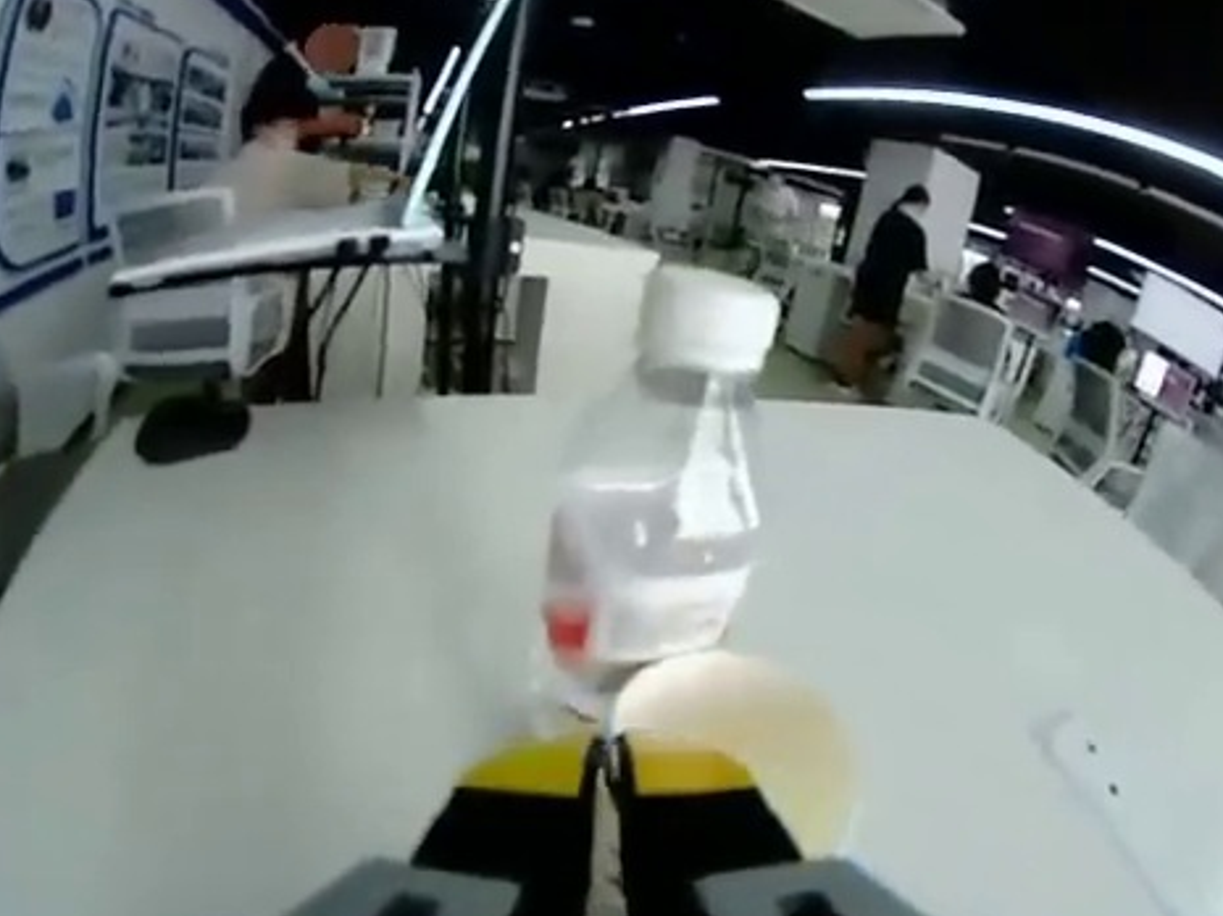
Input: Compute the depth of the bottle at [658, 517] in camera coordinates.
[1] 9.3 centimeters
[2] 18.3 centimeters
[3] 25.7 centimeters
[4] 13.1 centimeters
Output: 4
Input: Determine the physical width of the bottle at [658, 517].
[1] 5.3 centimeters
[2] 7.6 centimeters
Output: 1
